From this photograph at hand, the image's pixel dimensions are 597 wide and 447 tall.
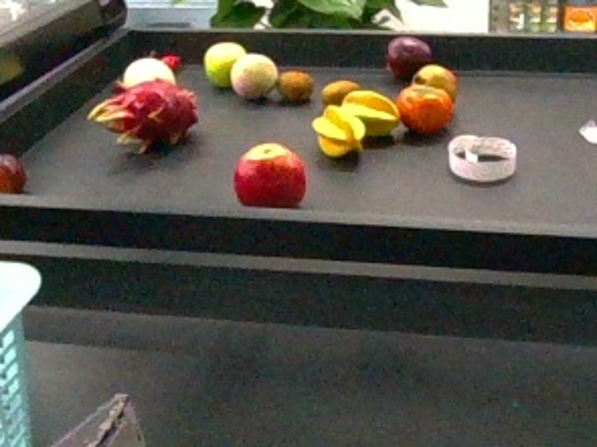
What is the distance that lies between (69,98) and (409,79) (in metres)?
0.581

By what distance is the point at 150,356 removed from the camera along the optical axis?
822 millimetres

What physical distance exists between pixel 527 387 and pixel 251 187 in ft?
1.474

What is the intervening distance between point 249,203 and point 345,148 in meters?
0.204

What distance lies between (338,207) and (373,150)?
0.174 m

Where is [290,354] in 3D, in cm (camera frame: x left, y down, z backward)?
(0.7, 13.1, -80.6)

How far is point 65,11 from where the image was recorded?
1.461 meters

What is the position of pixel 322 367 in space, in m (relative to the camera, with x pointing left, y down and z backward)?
(-0.025, 0.140, -0.787)

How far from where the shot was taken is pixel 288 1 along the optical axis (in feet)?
7.066

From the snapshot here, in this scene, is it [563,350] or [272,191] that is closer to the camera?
[563,350]

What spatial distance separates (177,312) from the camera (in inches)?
34.67

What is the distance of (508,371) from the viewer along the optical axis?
75.7cm

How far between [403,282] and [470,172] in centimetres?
35.4

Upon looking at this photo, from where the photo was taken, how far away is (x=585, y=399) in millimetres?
716

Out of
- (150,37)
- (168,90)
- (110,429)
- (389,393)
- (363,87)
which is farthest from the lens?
(150,37)

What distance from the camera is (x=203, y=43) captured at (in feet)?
5.187

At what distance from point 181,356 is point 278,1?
61.30 inches

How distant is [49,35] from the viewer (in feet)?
4.617

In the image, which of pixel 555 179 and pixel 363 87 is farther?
pixel 363 87

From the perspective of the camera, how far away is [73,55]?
147.3 centimetres

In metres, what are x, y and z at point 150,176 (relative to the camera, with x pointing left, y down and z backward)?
(0.203, -0.065, -1.156)

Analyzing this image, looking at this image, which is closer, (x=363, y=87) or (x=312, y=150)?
(x=312, y=150)

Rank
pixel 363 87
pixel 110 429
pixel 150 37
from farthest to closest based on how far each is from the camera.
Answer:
pixel 150 37, pixel 363 87, pixel 110 429
